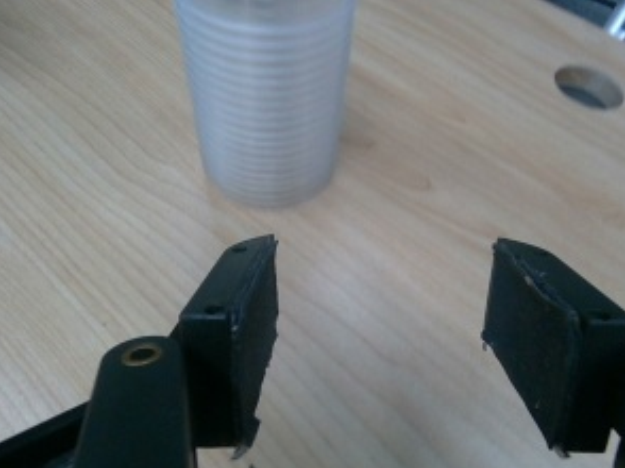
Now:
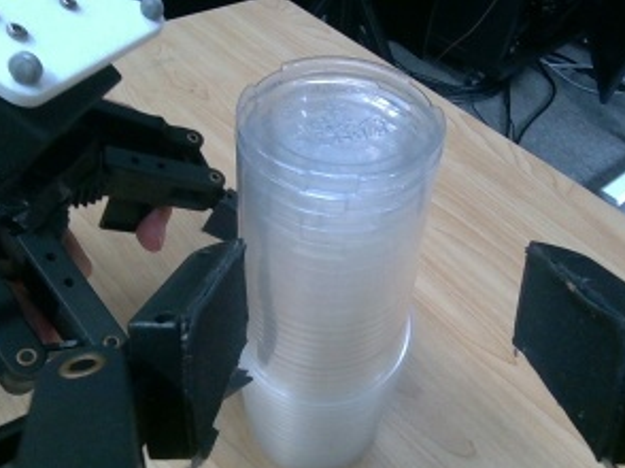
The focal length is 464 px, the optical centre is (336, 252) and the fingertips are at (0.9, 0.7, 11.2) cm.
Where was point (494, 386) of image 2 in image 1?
[445, 137]
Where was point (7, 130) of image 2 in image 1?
out of view
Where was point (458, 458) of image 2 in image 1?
[415, 190]
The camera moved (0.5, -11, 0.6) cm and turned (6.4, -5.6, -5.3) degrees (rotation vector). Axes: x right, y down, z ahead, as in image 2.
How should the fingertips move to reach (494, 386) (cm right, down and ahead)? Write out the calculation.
Same point in image 1: (445, 137)
Lens distortion: small
With the camera's turn undone = (445, 137) rotated by (-6.4, 5.6, 5.3) degrees = (499, 201)
Shift in y = 201 - 386 = -185 px
Pixels from centre = 201 - 252 = -51 px
Depth = (focal length * move down - pixels from centre * move ahead) / shift = (464 * (-11) - (-51) * 0.6) / (-185) = (-5104 - (-30.6)) / (-185) = -5073.4 / (-185) = 27.4 cm
Right of the camera = (x - centre x) * depth / focal length = (494 - 336) * 27.4 / 464 = 9.3 cm
Down from the camera = (y - centre y) * depth / focal length = (386 - 252) * 27.4 / 464 = 7.9 cm
From the fingertips = (right, down, depth) - fingertips = (9.3, 7.9, 27.4) - (0.9, 0.7, 11.2) = (8.4, 7.2, 16.2) cm
Would the fingertips close on that exact spot? no
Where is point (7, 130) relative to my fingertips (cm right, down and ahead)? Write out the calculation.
Same point in image 1: out of view, so can't triangulate
Depth: about 12.6 cm
Right of the camera: about -9.1 cm
Down from the camera: about -3.3 cm
From the fingertips = (right, down, depth) - fingertips = (-9.1, -3.3, 12.6) - (0.9, 0.7, 11.2) = (-10.0, -4.0, 1.4) cm
Would the fingertips close on that exact spot? no
